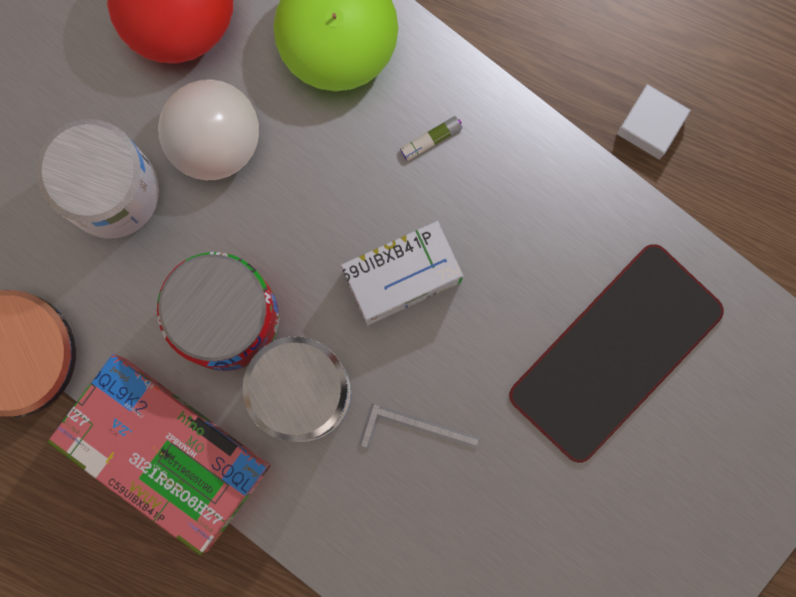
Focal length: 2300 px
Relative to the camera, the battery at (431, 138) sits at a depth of 1.57 metres.
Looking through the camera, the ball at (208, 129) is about 1.51 metres away.
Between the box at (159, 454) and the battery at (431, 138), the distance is 0.28 metres.
